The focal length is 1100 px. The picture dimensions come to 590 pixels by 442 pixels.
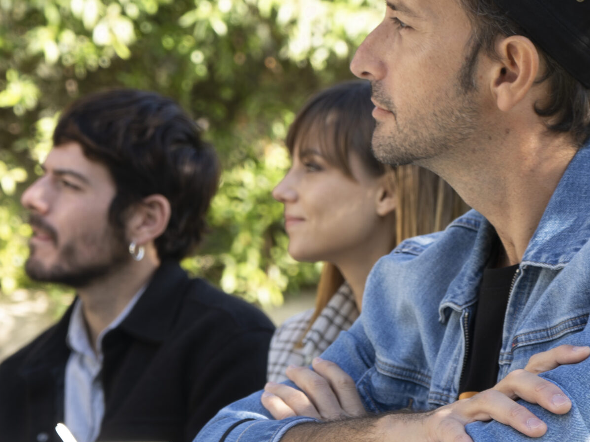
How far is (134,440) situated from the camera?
9.67ft

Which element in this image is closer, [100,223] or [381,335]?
[381,335]

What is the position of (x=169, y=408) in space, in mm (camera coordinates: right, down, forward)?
(-344, 513, 3012)

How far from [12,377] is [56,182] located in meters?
0.62

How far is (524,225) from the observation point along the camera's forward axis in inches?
77.6

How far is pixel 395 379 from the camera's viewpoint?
201 cm

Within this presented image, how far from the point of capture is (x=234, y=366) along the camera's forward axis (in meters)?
3.02

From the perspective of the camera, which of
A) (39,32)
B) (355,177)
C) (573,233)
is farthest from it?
(39,32)

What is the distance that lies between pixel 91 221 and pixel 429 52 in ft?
5.57

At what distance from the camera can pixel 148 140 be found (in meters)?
3.49

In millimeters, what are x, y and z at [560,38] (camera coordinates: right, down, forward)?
(452, -311, 1878)

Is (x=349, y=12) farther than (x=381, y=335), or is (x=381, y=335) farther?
(x=349, y=12)

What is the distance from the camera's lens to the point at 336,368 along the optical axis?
77.8 inches

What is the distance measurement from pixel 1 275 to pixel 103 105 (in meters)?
3.26

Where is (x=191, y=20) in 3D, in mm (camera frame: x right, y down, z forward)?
(-540, -1044, 5695)

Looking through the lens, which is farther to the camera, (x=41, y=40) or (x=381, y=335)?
(x=41, y=40)

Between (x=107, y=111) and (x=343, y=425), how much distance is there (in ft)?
6.63

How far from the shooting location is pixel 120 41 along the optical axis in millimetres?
5570

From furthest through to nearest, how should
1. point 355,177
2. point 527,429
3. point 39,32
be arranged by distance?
point 39,32 > point 355,177 > point 527,429

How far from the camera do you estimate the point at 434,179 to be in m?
2.88

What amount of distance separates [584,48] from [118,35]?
3.97 m

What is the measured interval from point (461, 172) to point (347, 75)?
469 centimetres

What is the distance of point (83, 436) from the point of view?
3.21 m
